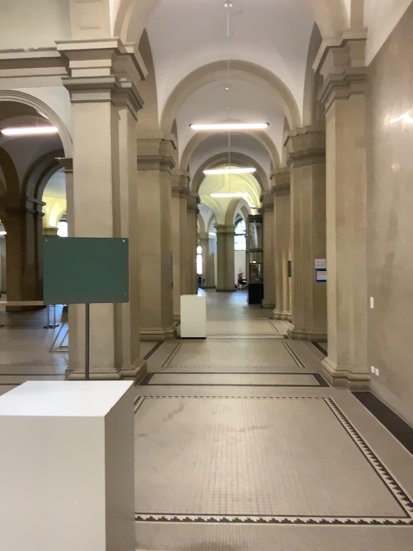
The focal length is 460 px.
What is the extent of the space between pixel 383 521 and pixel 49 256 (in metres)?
2.62

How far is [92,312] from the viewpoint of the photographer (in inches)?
111

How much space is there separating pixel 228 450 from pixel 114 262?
84.4 inches

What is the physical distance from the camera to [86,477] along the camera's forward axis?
6.43 feet

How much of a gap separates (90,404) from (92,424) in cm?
13

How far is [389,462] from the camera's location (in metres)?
3.71

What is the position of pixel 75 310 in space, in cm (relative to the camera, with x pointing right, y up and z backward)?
(-79, -24, -277)

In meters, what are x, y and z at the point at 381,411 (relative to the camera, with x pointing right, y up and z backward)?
(1.88, -1.52, -4.92)

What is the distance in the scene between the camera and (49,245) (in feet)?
9.02

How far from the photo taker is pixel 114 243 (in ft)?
9.42

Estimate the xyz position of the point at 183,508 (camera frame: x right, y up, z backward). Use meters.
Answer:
(-0.15, -1.59, -3.06)

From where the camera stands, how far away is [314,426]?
455 centimetres

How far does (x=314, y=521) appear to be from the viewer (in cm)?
287

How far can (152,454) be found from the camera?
154 inches

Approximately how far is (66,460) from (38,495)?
195 mm

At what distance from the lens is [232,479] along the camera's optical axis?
3.45 metres
